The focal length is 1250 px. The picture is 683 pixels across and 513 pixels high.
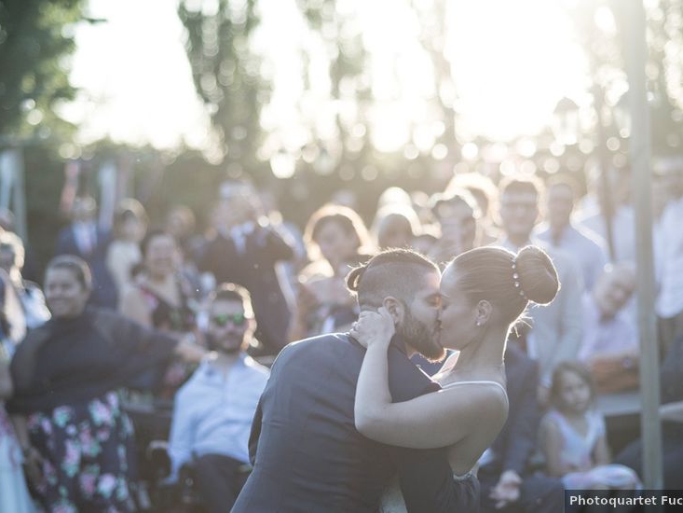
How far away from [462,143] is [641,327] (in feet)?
45.5

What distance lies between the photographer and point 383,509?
13.3 ft

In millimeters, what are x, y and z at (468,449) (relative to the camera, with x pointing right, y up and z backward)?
(411, -624, -4055)

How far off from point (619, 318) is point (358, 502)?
535 cm

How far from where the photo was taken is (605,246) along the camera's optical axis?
35.7ft

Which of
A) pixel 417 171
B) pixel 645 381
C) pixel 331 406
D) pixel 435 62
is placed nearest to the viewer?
pixel 331 406

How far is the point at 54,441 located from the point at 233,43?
90.4 ft

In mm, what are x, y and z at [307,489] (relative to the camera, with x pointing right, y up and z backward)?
(-106, -736, -3954)

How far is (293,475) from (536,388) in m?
3.40

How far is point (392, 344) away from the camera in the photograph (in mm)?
4041

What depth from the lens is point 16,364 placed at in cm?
751

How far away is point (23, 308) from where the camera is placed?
9241 mm

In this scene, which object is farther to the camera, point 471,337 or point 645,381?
point 645,381

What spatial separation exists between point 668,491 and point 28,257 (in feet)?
23.2

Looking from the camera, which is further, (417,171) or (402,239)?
(417,171)

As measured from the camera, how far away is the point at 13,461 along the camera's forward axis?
7.28m

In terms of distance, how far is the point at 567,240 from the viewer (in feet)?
29.2

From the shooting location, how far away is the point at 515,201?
24.7 ft

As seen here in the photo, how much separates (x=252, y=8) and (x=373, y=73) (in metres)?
3.90

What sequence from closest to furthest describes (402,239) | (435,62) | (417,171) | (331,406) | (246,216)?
1. (331,406)
2. (402,239)
3. (246,216)
4. (435,62)
5. (417,171)

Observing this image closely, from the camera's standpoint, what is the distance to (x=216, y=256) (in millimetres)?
9834

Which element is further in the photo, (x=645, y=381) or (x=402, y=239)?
(x=402, y=239)

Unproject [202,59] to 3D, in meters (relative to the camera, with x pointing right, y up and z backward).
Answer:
(-3.79, 5.38, -34.09)
